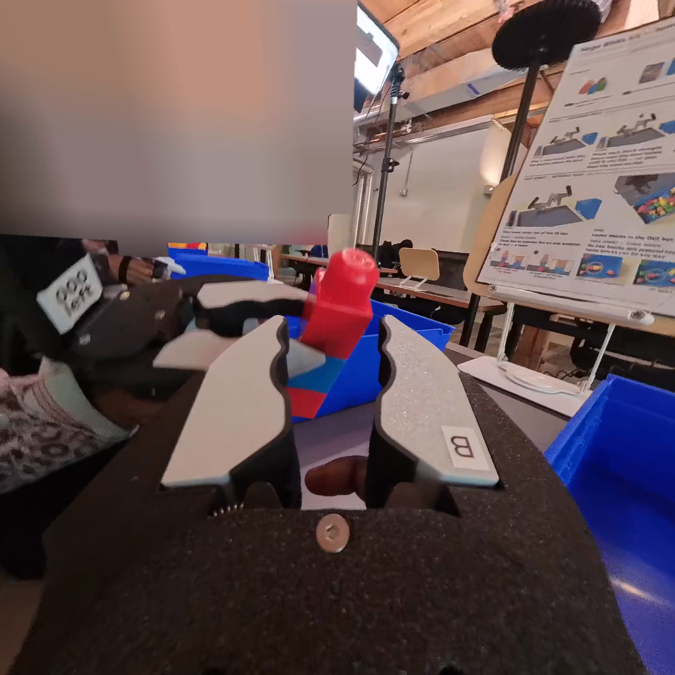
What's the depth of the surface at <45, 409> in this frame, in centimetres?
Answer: The surface at <45, 409> sits 17.0 centimetres from the camera.
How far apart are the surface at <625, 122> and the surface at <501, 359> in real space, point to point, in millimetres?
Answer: Measured in 3D, the distance from the surface at <625, 122> to the surface at <501, 359> is 413 millimetres.
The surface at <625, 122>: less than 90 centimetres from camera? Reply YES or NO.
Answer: YES
